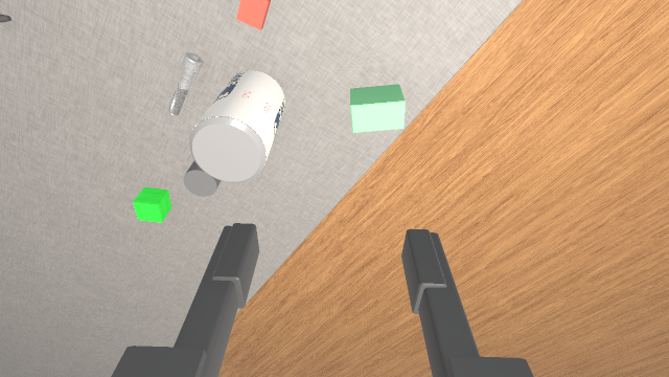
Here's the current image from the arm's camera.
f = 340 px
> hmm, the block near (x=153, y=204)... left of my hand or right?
Going by the photo, left.
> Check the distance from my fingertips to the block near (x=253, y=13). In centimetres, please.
About 26.5 centimetres straight-line.
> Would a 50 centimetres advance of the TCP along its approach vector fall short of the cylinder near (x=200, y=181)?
No
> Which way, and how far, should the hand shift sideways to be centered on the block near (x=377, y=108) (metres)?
Maybe 0.042 metres right.
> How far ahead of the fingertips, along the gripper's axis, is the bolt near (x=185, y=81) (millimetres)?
Something like 247 millimetres.
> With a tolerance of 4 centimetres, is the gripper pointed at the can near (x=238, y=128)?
No
